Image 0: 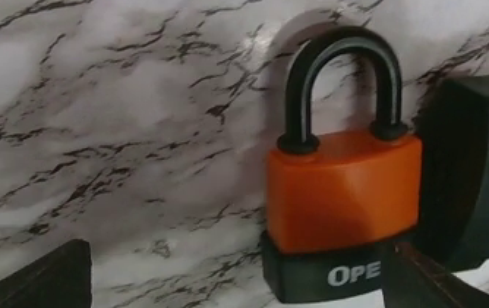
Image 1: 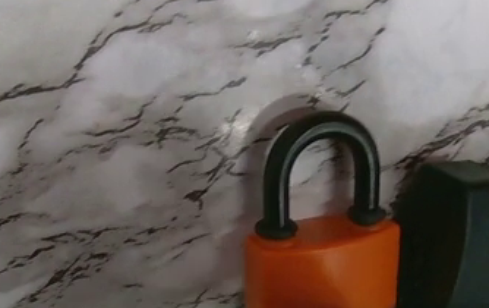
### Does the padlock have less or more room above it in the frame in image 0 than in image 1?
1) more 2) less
2

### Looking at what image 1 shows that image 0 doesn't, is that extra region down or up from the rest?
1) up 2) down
1

